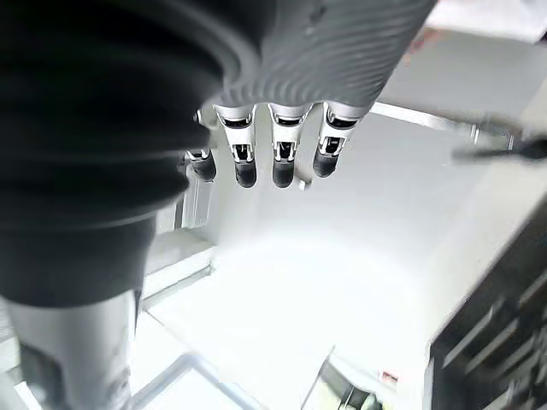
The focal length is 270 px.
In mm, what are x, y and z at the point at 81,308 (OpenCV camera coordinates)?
(-41, 20, 62)

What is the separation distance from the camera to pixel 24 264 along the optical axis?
0.056 metres

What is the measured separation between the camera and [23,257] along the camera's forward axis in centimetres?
5.6

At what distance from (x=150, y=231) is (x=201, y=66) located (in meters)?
0.042

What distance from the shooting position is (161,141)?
0.061m

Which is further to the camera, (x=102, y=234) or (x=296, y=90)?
(x=296, y=90)

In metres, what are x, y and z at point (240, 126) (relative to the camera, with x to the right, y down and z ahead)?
(-0.012, -0.053, 0.153)

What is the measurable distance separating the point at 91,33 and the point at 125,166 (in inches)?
0.96

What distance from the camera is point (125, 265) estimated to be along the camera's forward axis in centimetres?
6.6

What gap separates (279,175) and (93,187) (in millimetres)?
125

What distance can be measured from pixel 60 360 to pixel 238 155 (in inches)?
4.66

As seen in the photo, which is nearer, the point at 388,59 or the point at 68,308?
the point at 68,308

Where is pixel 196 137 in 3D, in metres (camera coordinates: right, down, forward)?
(-0.016, -0.021, 0.068)

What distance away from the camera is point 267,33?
71mm

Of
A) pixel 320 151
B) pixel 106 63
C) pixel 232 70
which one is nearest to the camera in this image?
pixel 106 63

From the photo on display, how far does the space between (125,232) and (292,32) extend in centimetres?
6.8

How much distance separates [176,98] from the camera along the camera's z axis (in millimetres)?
60

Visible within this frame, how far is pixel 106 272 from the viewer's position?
63 millimetres

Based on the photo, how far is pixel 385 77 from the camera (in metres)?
0.093

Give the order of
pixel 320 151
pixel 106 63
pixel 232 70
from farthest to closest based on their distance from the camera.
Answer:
pixel 320 151
pixel 232 70
pixel 106 63

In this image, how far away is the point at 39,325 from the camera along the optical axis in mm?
61
